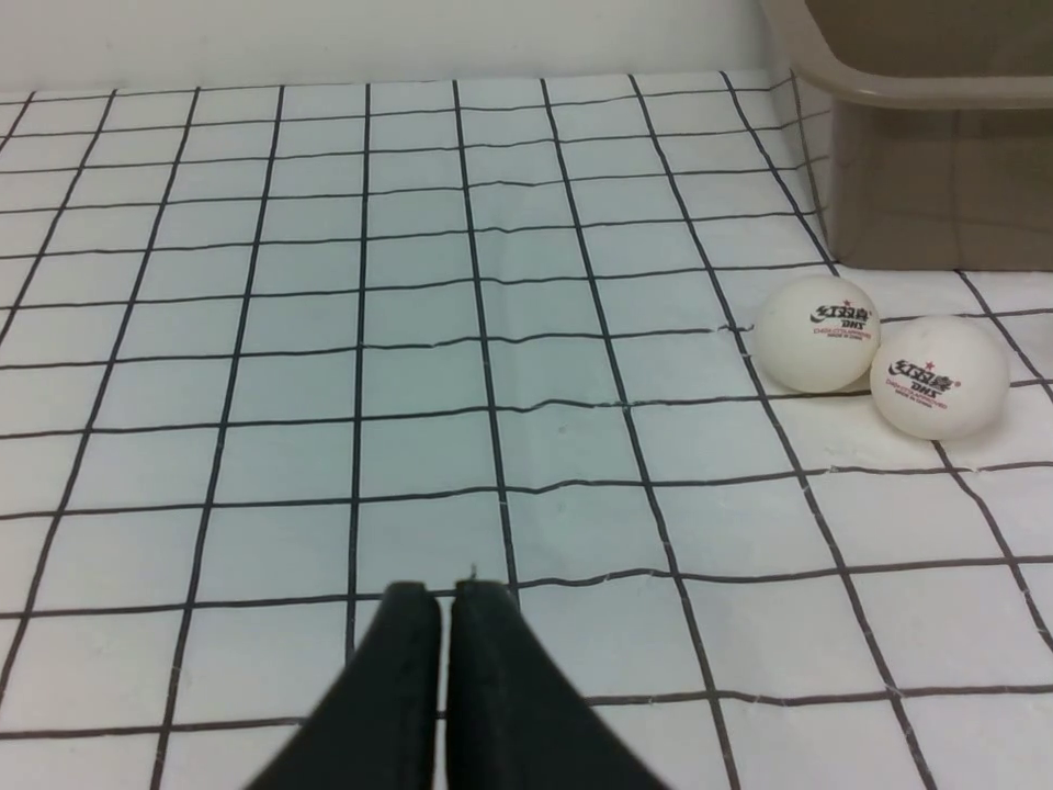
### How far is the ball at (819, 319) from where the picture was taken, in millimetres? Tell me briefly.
From the viewpoint of this photo, the ball at (819, 319) is 321 millimetres away.

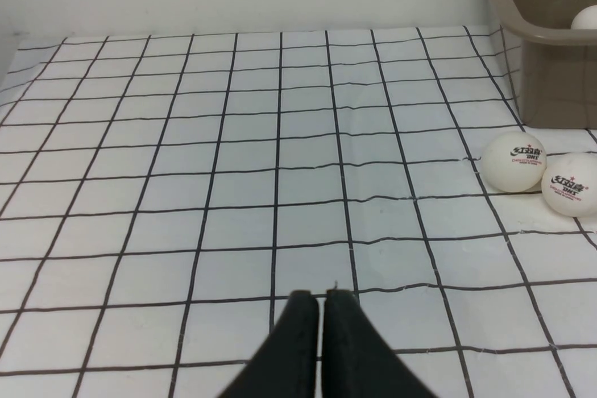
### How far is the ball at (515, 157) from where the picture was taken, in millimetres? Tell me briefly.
From the viewpoint of this photo, the ball at (515, 157) is 321 millimetres away.

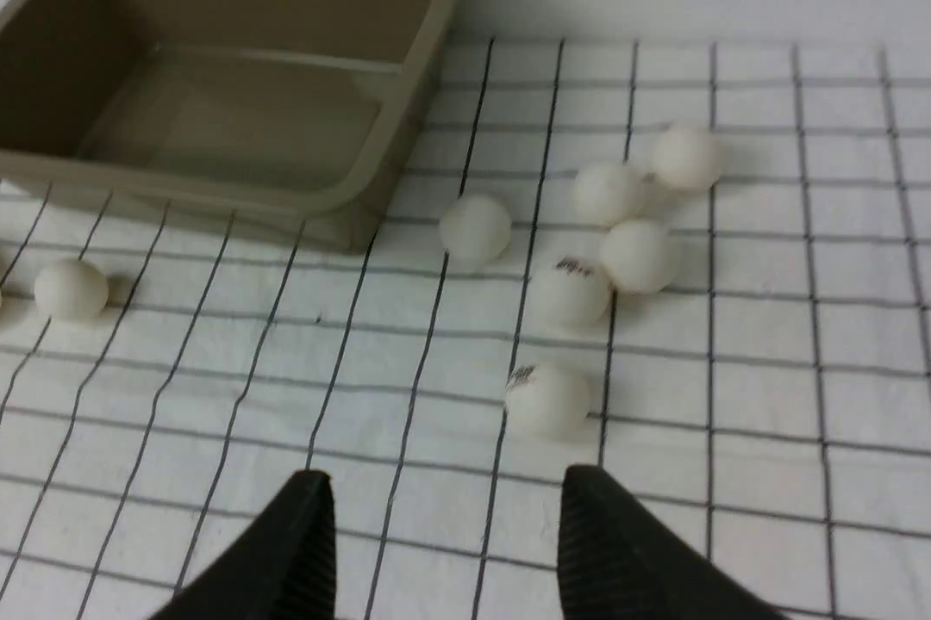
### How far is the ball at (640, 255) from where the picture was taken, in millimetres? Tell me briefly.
From the viewpoint of this photo, the ball at (640, 255) is 390 millimetres away.

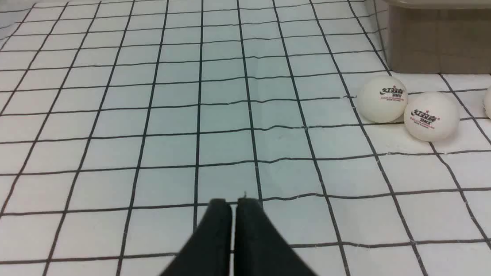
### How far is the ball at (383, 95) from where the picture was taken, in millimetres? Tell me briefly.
From the viewpoint of this photo, the ball at (383, 95) is 323 millimetres away.

